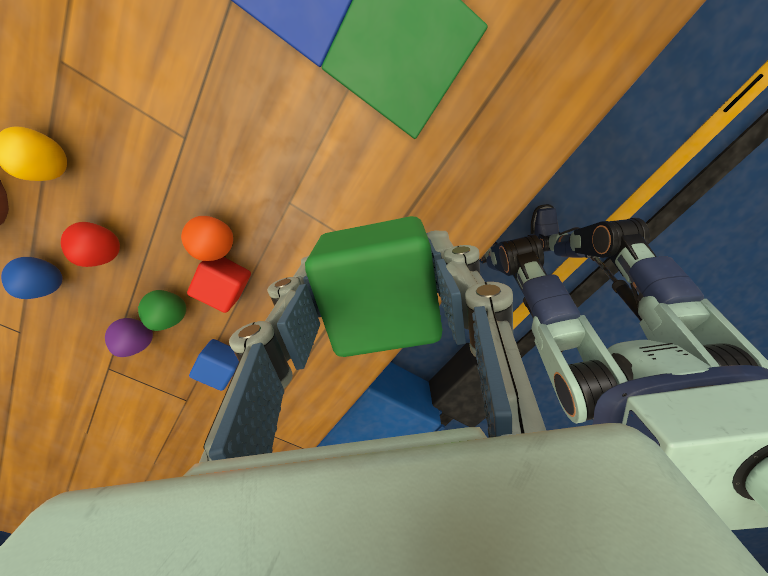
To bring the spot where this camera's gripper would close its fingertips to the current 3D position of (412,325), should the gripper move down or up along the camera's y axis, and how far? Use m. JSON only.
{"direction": "down", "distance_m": 0.025}

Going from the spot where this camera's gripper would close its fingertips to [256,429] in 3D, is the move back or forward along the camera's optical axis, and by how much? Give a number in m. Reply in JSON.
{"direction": "back", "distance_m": 0.078}

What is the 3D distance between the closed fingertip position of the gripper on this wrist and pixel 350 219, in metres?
0.277

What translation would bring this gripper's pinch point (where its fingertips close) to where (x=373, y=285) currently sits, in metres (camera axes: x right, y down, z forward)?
(-0.001, 0.005, -0.023)

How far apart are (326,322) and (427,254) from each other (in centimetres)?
6.0

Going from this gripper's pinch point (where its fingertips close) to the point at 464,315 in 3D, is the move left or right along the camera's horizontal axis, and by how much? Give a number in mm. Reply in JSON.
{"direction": "right", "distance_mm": 37}

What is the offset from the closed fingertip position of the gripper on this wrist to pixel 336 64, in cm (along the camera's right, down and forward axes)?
(-4.8, -23.8, 17.4)

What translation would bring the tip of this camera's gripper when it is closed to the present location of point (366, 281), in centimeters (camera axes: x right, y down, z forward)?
(-0.4, 0.3, -2.4)

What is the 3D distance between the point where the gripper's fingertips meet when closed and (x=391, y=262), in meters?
0.030

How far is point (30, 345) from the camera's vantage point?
53.6cm

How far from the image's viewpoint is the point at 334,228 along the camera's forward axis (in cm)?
43.6

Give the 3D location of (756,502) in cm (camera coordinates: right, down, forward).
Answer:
(50.9, 29.3, 43.0)

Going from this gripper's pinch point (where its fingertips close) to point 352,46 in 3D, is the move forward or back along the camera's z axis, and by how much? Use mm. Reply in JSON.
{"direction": "forward", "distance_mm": 166}

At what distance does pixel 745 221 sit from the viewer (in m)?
1.290

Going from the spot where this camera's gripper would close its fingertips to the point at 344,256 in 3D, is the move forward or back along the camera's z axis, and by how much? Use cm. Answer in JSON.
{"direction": "back", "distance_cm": 2.8}

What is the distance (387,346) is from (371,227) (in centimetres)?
6.3

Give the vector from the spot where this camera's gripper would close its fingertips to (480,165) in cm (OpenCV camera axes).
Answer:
(12.6, -14.8, 22.6)

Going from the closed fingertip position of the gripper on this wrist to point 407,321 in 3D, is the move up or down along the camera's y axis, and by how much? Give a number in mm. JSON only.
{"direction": "down", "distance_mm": 23}

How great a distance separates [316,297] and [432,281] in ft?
0.184

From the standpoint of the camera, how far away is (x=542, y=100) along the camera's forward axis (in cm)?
36.3
